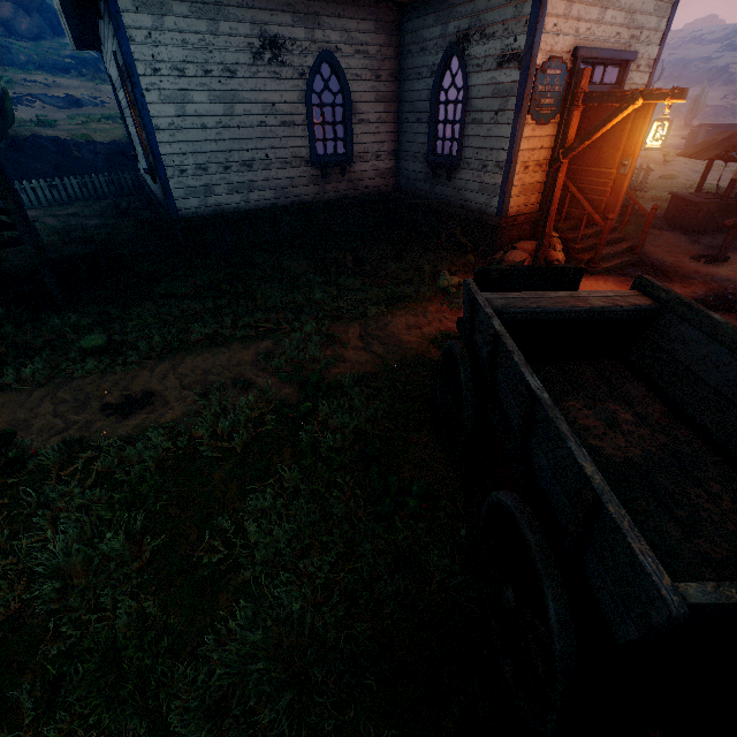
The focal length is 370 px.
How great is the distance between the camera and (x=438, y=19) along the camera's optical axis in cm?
773

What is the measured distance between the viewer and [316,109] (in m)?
17.5

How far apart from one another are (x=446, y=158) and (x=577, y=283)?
20.5 ft

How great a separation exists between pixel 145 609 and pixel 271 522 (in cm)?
100

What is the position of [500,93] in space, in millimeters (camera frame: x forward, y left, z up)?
(7047, -2521, 5252)

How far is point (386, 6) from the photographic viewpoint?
835cm

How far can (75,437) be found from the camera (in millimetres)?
3918

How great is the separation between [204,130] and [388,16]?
504cm

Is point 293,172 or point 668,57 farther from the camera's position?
point 668,57

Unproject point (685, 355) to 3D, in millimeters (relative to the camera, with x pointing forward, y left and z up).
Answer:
(2820, -2428, 101)

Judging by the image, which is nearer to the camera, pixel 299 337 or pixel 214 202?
pixel 299 337

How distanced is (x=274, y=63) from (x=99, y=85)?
29.3 metres

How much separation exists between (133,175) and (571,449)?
66.6ft

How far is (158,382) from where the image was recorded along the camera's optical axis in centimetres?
484

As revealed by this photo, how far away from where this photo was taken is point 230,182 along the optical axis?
8.45 metres

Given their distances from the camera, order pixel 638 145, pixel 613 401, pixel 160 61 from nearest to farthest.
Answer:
pixel 613 401 → pixel 638 145 → pixel 160 61

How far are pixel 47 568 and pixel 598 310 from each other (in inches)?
186

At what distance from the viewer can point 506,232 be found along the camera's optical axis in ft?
27.3

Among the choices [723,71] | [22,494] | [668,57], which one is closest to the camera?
[22,494]

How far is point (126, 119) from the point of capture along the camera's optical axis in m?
12.4

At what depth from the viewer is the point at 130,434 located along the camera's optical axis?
405cm

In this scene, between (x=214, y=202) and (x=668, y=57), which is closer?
(x=214, y=202)

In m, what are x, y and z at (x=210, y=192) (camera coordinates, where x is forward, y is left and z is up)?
(8.35, 3.59, 3.98)
